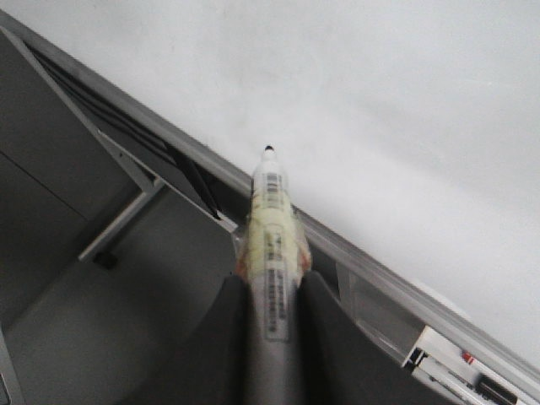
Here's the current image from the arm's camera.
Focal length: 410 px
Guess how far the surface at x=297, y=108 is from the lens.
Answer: 29.6 centimeters
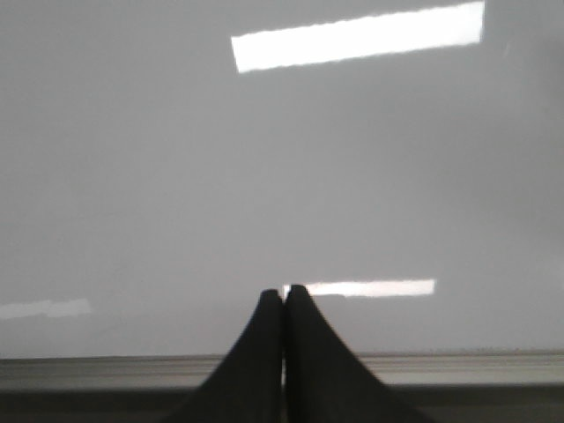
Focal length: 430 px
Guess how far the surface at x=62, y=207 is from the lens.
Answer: 29.1 centimeters
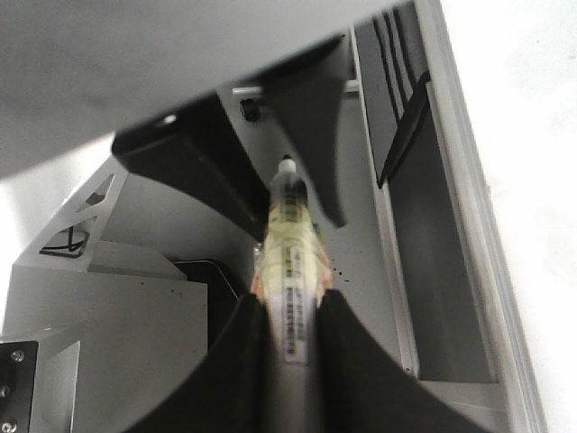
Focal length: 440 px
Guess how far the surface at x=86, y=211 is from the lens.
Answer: 48.3 centimeters
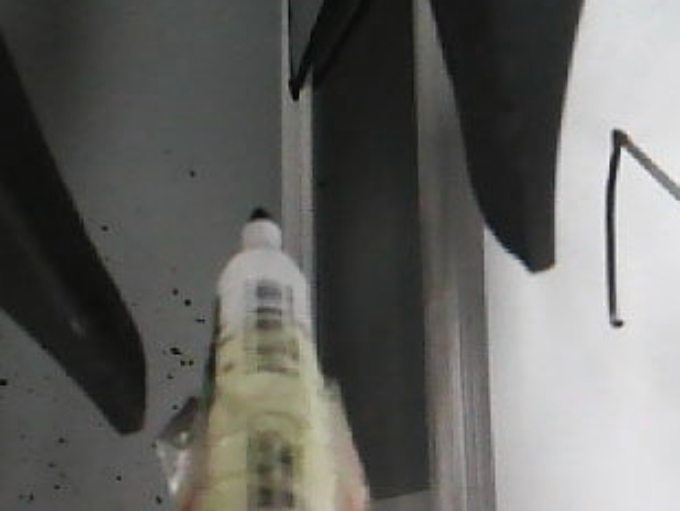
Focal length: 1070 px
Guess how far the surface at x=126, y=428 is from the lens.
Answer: 17.0 centimeters
